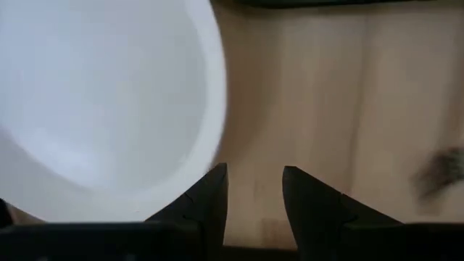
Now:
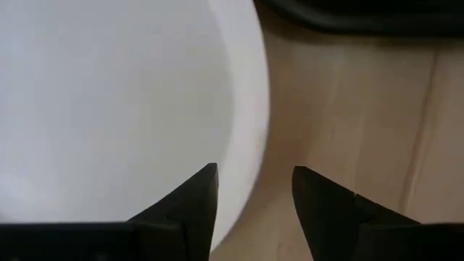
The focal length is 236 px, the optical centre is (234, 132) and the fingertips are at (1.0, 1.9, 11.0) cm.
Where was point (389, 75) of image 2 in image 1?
[330, 38]
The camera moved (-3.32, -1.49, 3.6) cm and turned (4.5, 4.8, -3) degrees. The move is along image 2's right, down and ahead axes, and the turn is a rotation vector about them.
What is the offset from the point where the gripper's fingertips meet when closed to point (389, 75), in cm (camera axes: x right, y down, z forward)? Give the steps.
In image 1: (330, 38)
Lens distortion: small
Without the rotation = (330, 38) rotated by (-4.5, -4.8, 3) degrees = (310, 66)
Parallax in x = 310 − 389 = -79 px
Pixels from centre = 310 − 234 = 76 px
Depth = (focal length × move right − pixels from centre × move ahead) ÷ parallax = (236 × (-3.32) − 76 × 3.6) ÷ (-79) = (-783.52 − 273.6) ÷ (-79) = -1057.12 ÷ (-79) = 13.4 cm
Right of the camera ≈ 9.0 cm
Down from the camera ≈ -3.3 cm
From the fingertips = (right, down, depth) − fingertips = (9.0, -3.3, 13.4) − (1.0, 1.9, 11.0) = (8.0, -5.2, 2.4) cm
Between the fingers? no
